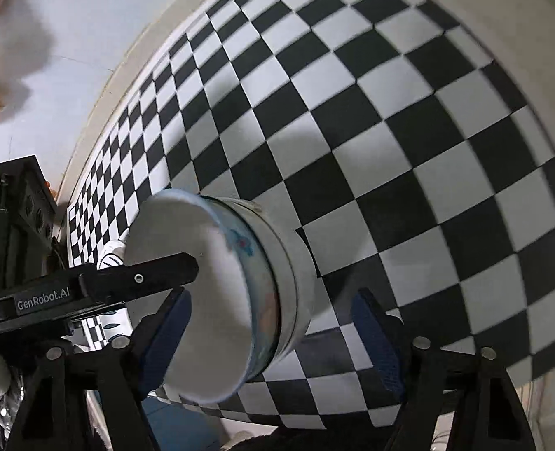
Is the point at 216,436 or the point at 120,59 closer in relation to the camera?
the point at 120,59

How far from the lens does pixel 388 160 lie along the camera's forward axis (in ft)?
0.497

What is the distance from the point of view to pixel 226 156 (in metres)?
0.226

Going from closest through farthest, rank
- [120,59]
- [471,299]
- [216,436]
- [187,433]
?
[471,299] → [120,59] → [187,433] → [216,436]

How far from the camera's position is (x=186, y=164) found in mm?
258

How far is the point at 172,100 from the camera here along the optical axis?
0.279m

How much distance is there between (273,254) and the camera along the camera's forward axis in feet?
0.373

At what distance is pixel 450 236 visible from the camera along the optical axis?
13.0 centimetres

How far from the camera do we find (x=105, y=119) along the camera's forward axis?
414 millimetres

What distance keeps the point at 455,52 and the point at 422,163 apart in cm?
9.5

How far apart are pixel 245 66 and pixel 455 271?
250 mm

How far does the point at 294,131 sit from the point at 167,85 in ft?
0.754

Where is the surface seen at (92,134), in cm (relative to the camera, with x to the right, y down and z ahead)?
(-41.4, -20.5, 43.2)

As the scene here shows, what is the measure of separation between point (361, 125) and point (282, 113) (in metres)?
0.068

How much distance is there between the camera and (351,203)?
0.166 m

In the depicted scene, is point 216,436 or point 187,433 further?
point 216,436

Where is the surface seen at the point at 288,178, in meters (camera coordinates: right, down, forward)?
(0.009, -0.036, 0.192)
